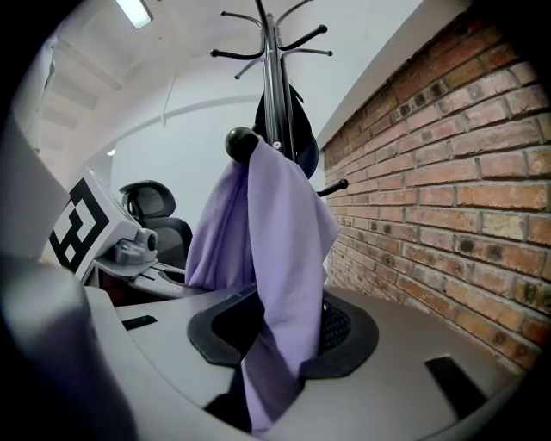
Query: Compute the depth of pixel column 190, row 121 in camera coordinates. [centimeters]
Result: 97.2 centimeters
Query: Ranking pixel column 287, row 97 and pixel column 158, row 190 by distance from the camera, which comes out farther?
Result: Pixel column 158, row 190
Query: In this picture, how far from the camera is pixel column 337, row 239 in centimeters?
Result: 80.8 centimeters
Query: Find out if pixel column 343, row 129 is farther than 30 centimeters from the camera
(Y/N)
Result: Y
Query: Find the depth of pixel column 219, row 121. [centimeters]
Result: 100.2 centimeters
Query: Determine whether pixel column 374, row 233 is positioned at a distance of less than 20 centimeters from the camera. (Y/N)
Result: N
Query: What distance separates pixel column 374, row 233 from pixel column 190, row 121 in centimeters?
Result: 171.7 centimeters
